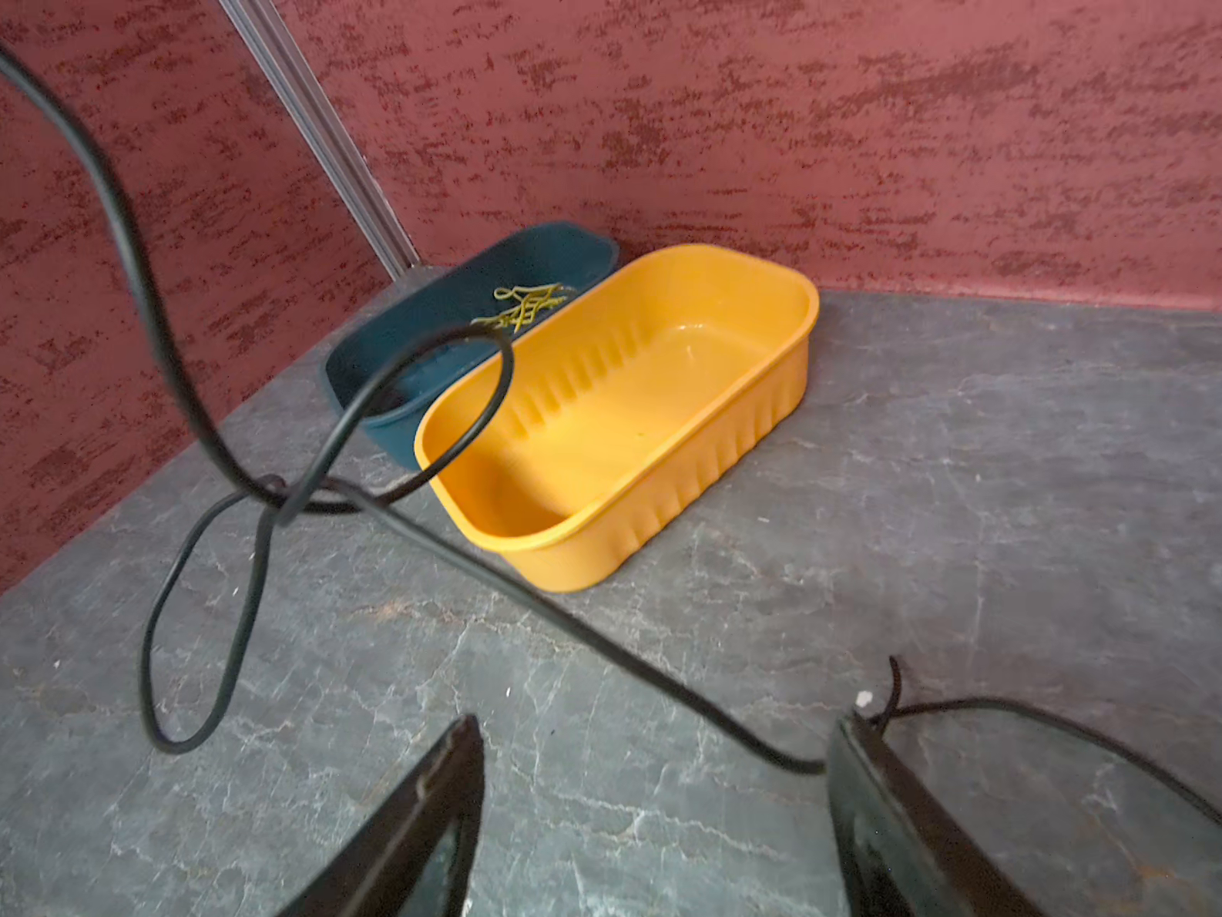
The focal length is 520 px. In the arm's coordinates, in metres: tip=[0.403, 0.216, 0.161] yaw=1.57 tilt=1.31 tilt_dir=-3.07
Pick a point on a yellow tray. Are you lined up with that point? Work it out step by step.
Yellow tray: pixel (659, 374)
Going straight down, the gripper lands at: (750, 900)
Gap right in the image ≈ -0.021 m
Gap up in the image ≈ 0.294 m
Image right, in the arm's axes = (cos(yaw), sin(yaw)) = (cos(1.57), sin(1.57)) = (0.001, 1.000)
Image up, in the arm's axes = (-sin(yaw), cos(yaw)) = (-1.000, 0.001)
Move = gap right * image right + gap up * image up = -0.021 * (0.001, 1.000) + 0.294 * (-1.000, 0.001) = (-0.294, -0.021) m
New position = tip + move = (0.403, 0.216) + (-0.294, -0.021) = (0.109, 0.195) m
Distance to move = sqrt((-0.294)^2 + (-0.021)^2) = 0.295 m
Lined up (within 0.02 m)? 0.295 >= 0.02, so no
